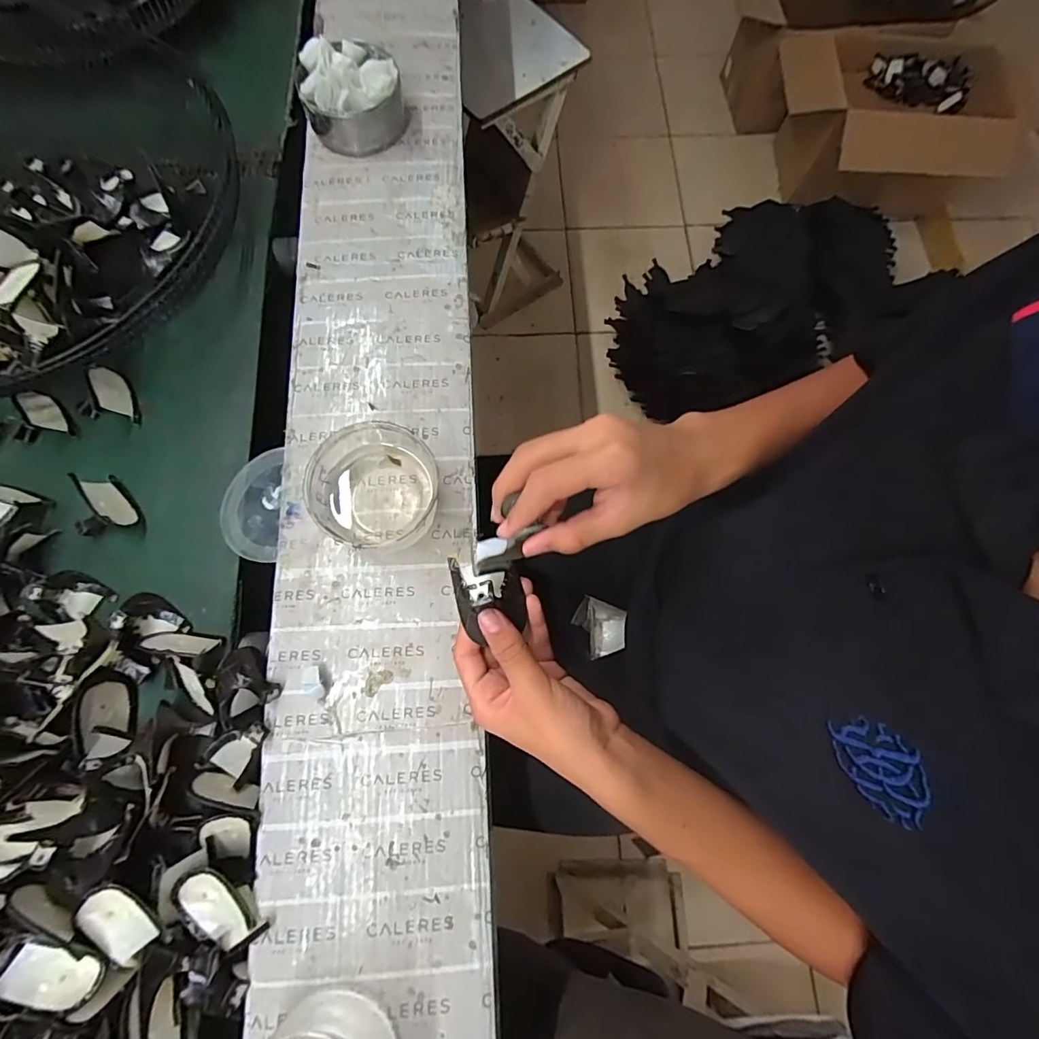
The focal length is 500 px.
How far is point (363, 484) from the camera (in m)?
0.445
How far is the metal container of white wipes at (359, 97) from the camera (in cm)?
60.1
